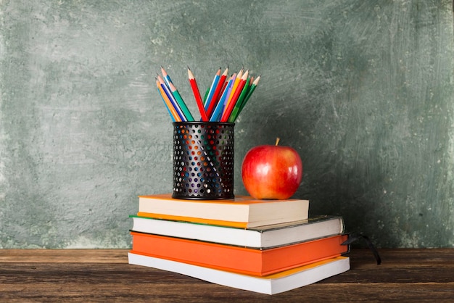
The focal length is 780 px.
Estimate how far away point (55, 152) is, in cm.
118.9
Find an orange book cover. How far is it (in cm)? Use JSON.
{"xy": [239, 253], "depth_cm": 91.7}
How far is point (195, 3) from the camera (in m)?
1.199
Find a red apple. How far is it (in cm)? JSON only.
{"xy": [272, 172], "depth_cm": 99.6}
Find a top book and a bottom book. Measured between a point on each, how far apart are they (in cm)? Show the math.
Top book: at (224, 211), depth ≈ 94.5 cm
Bottom book: at (252, 280), depth ≈ 89.5 cm
Difference in the image plane ≈ 8.3 cm
Depth difference = 94.5 - 89.5 = 5.0 cm
Total distance = √(difference in the image plane² + depth difference²) = √(8.3² + 5.0²) = 9.7 cm
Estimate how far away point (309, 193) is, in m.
1.197
